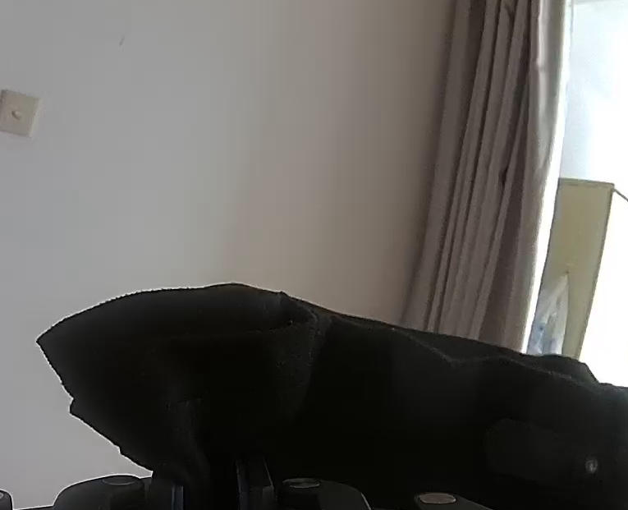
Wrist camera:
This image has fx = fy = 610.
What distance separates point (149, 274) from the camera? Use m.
Approx. 1.27 m.

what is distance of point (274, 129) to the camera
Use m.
Approx. 1.39 m.

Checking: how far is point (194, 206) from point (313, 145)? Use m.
Approx. 0.33 m.

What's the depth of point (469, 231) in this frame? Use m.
Approx. 1.51 m.

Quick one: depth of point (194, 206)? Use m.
Approx. 1.31 m.

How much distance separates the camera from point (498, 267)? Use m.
Approx. 1.45 m.

